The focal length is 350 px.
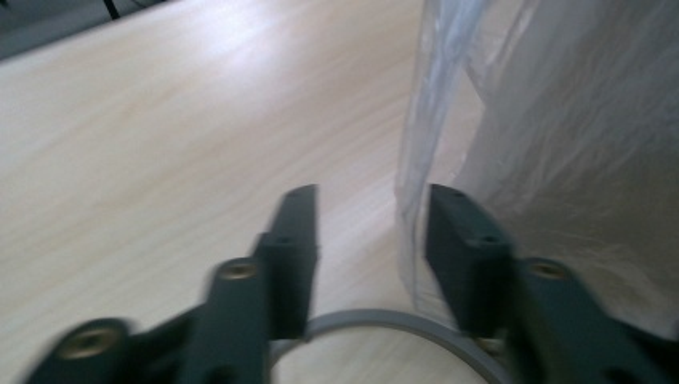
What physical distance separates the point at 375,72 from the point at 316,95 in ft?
0.202

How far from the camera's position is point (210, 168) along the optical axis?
26.4 centimetres

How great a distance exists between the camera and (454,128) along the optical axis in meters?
0.293

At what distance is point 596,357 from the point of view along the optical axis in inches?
1.92

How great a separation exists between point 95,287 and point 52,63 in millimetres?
215

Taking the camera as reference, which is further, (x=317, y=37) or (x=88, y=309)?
(x=317, y=37)

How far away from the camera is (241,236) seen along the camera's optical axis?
0.241 metres

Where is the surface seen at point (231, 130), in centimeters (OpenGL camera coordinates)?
(-8.8, 5.0, -28.1)

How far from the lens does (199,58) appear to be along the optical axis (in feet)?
1.034

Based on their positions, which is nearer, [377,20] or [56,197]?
[56,197]

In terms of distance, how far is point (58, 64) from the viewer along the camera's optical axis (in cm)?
30.2

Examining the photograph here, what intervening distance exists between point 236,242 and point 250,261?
174mm

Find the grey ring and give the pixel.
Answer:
(377,320)

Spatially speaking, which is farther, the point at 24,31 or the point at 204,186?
the point at 24,31

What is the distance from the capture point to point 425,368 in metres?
0.210

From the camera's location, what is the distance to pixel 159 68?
1.007ft

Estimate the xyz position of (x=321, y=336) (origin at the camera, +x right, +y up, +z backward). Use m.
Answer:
(-0.012, -0.089, -0.214)
